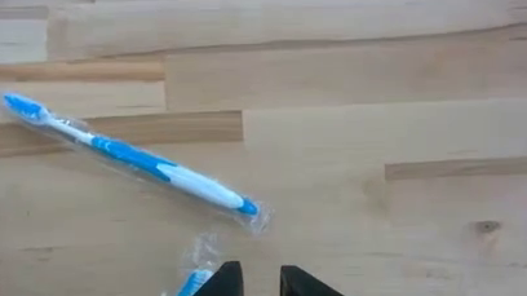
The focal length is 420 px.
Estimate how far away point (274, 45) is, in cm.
30.0
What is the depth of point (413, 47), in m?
0.30
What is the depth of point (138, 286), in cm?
27.4
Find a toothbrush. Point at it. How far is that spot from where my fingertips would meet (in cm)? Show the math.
Where the fingertips would meet: pixel (262, 281), depth: about 11.0 cm
Toothbrush: pixel (163, 169), depth: about 27.4 cm
Ahead = object depth - fingertip depth = 27.4 - 11.0 = 16.4 cm
Right of the fingertips: about -4.9 cm
Down from the fingertips: about -4.4 cm
Straight-line distance = sqrt(ahead^2 + right^2 + down^2) = sqrt(16.4^2 + (-4.9)^2 + (-4.4)^2) = 17.7 cm
